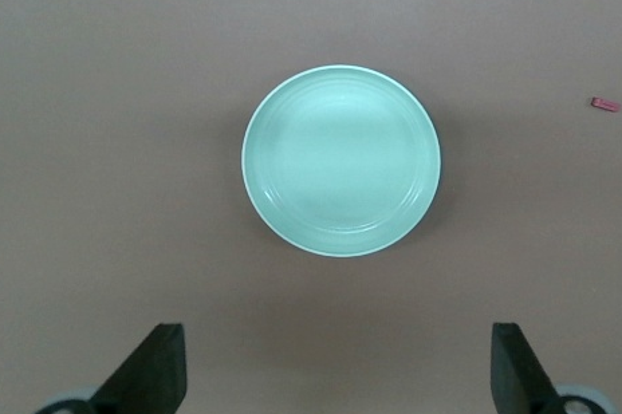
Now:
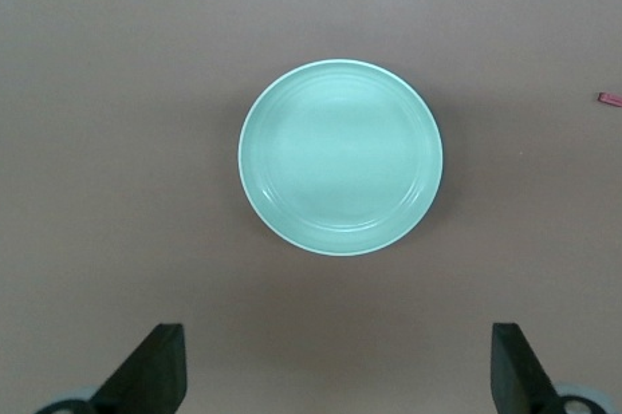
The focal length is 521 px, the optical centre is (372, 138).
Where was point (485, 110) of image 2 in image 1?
[482, 114]
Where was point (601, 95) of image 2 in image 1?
[594, 100]
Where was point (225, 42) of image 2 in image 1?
[230, 48]
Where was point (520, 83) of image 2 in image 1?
[516, 88]
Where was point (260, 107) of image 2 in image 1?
[263, 112]
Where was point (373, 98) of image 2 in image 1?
[373, 103]
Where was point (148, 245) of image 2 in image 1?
[152, 247]
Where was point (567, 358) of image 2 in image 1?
[564, 359]
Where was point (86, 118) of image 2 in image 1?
[94, 122]
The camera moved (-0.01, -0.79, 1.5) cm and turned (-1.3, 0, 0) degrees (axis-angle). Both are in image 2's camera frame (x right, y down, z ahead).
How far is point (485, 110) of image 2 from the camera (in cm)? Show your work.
In image 1: (482, 114)
Lens distortion: small
Without the rotation = (482, 114) rotated by (1.3, 0, 0) degrees = (482, 102)
Disparity in y = 102 - 110 = -8 px, too small to triangulate
Depth ≈ 51.7 cm
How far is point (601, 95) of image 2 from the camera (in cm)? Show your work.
In image 1: (594, 100)
Lens distortion: small
Without the rotation = (594, 100) rotated by (1.3, 0, 0) degrees = (594, 88)
Disparity in x = 594 - 601 = -7 px, too small to triangulate
Depth ≈ 51.2 cm
